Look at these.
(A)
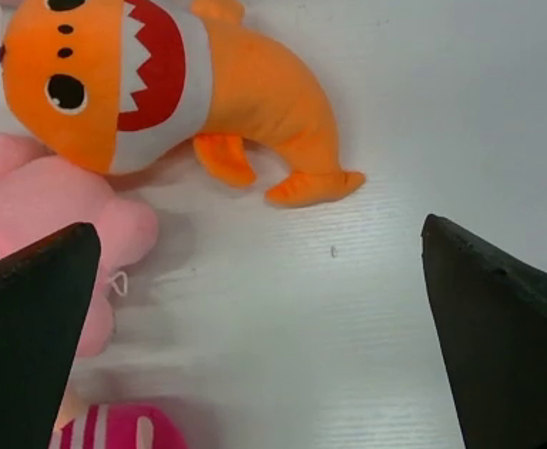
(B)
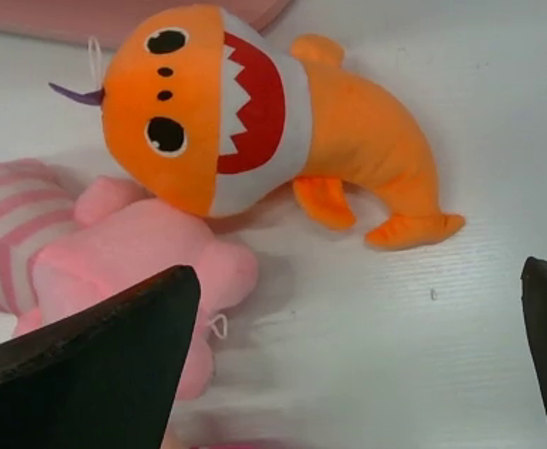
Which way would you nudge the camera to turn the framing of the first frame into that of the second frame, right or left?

left

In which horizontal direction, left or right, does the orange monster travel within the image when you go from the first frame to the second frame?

right

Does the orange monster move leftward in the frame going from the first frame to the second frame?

no

